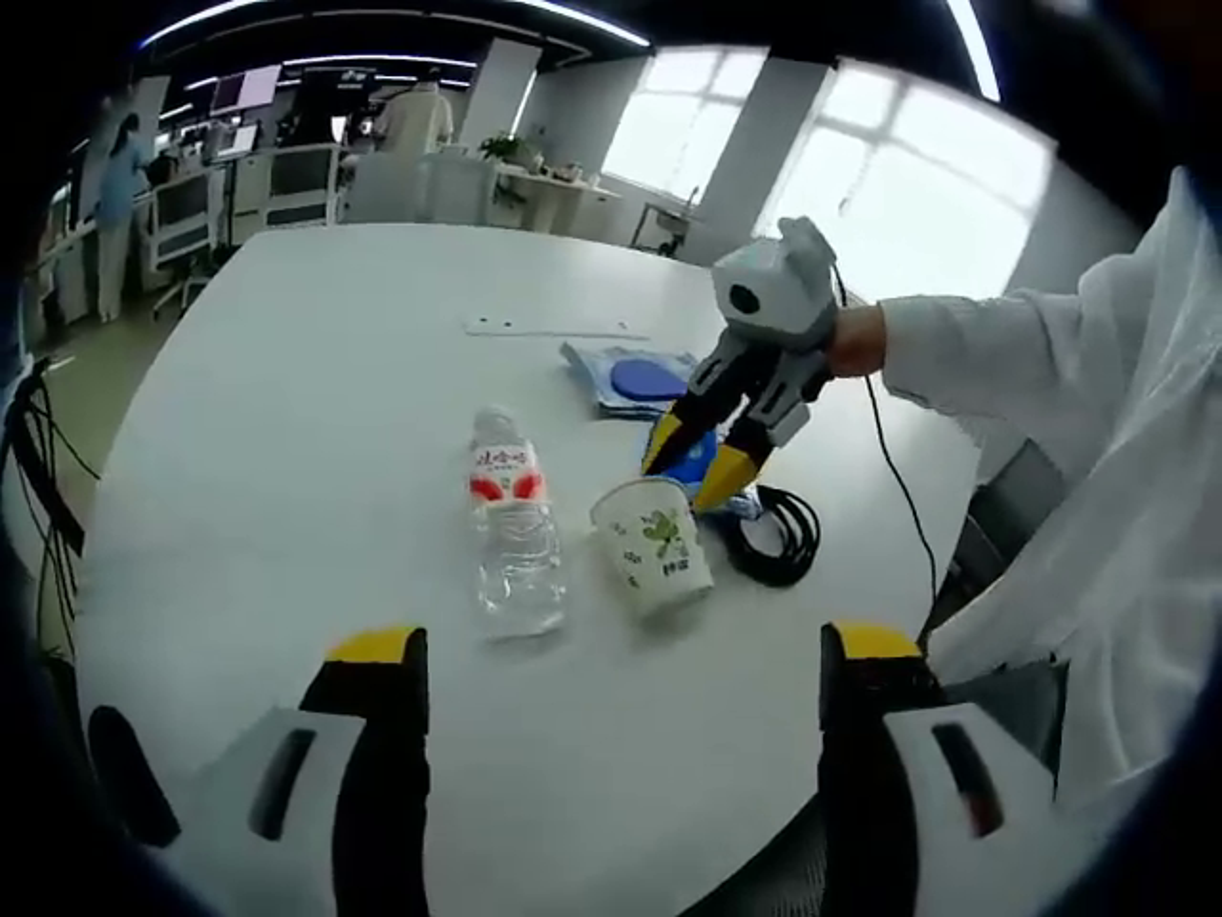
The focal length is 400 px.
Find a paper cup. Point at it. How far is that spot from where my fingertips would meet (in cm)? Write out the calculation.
Where the fingertips would meet: pixel (617, 610), depth ≈ 12.4 cm
Paper cup: pixel (642, 520), depth ≈ 25.5 cm
Ahead = object depth - fingertip depth = 25.5 - 12.4 = 13.1 cm
Right of the fingertips ≈ 1.3 cm
Down from the fingertips ≈ -0.9 cm
Distance = √(ahead² + right² + down²) = √(13.1² + 1.3² + (-0.9)²) = 13.2 cm
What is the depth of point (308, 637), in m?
0.162
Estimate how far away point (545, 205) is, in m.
3.328
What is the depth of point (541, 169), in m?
2.761
